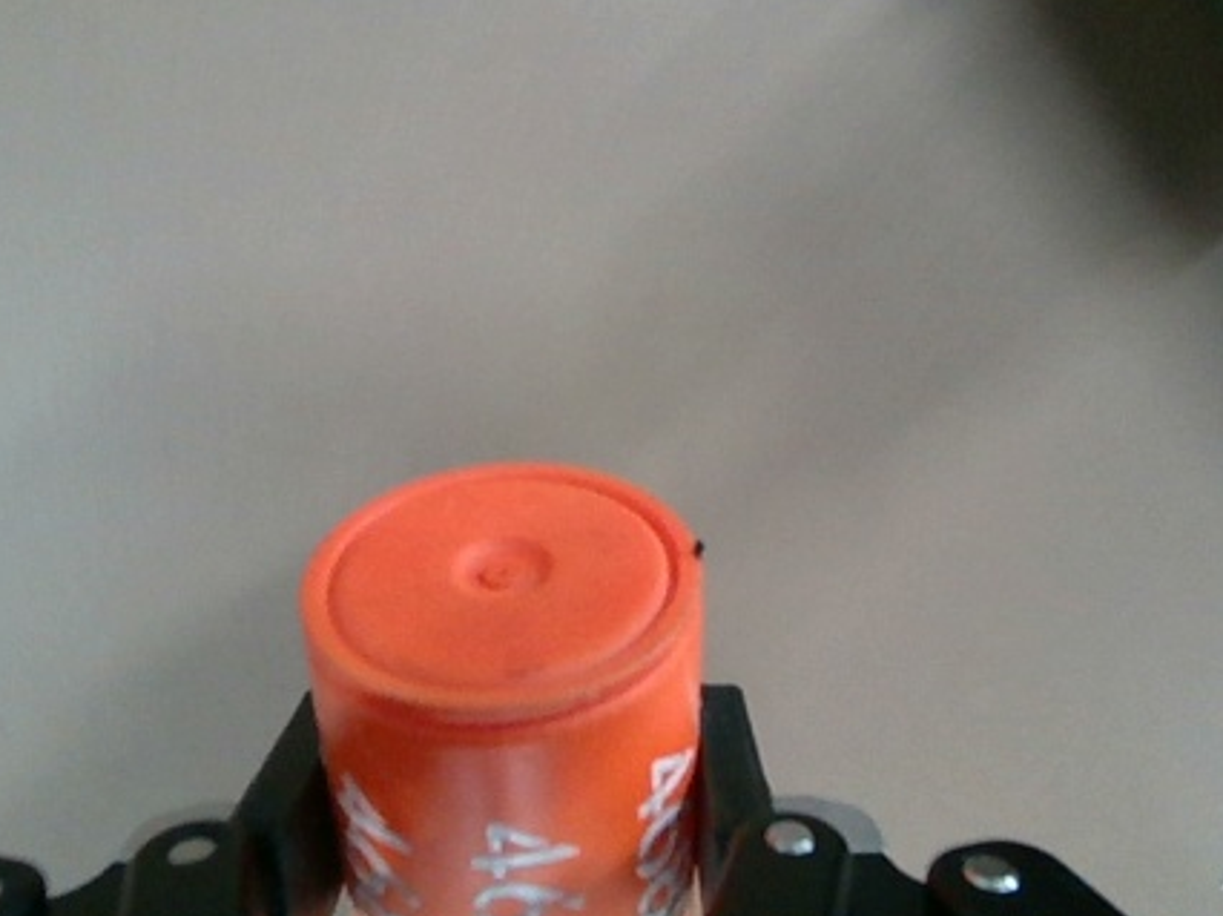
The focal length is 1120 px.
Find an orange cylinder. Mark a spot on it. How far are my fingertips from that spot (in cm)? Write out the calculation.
Where the fingertips would meet: pixel (525, 745), depth ≈ 16.4 cm
Orange cylinder: pixel (500, 613), depth ≈ 11.9 cm
Ahead = object depth − fingertip depth = 11.9 − 16.4 = -4.5 cm
Right of the fingertips ≈ 0.0 cm
Down from the fingertips ≈ -3.2 cm
Total distance = √(ahead² + right² + down²) = √((-4.5)² + 0.0² + (-3.2)²) = 5.5 cm
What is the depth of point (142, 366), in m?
0.240
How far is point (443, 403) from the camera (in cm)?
24.8
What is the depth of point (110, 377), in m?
0.240
